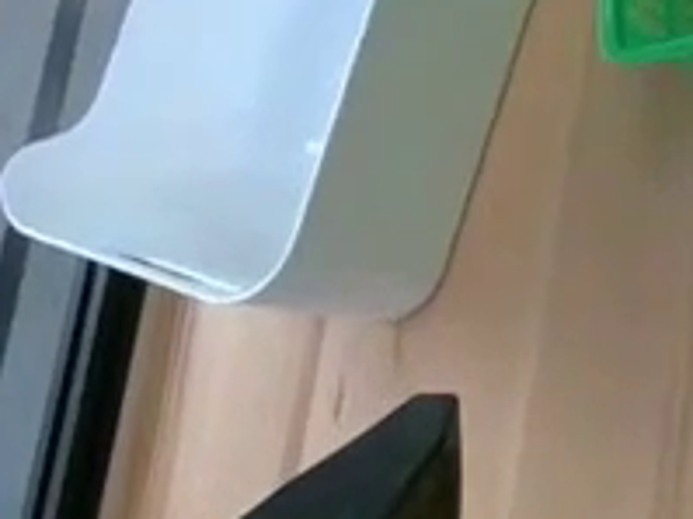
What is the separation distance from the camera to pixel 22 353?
6.605 ft

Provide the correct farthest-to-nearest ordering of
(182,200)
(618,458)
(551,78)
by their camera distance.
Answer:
(182,200)
(551,78)
(618,458)

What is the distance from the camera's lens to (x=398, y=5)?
332mm

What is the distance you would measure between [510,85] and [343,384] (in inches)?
4.74

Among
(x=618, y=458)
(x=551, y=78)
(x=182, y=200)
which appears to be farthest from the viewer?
(x=182, y=200)

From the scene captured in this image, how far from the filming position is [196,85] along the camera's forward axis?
1.498 ft

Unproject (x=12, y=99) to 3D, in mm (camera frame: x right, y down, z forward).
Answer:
(-590, -291, 2198)

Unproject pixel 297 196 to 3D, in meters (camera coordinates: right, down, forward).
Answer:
(-0.017, -0.024, 0.439)

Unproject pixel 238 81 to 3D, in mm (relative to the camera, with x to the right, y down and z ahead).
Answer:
(-41, -71, 465)

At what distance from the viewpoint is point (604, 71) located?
1.195 ft

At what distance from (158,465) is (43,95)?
178.4 cm

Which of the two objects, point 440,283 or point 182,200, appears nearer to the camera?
point 440,283

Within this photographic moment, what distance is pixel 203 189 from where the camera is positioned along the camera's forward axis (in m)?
0.459

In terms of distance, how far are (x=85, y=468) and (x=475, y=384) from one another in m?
0.179

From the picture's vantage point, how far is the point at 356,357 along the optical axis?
0.405 meters

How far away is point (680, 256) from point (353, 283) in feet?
0.333

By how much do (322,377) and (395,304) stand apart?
48 mm

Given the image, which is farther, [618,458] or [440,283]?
[440,283]

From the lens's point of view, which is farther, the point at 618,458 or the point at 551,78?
the point at 551,78

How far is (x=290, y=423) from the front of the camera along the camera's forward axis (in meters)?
0.418

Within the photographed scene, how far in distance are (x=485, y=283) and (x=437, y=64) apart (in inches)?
2.96

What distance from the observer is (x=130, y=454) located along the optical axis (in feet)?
1.535

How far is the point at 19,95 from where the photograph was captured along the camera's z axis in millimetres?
2186
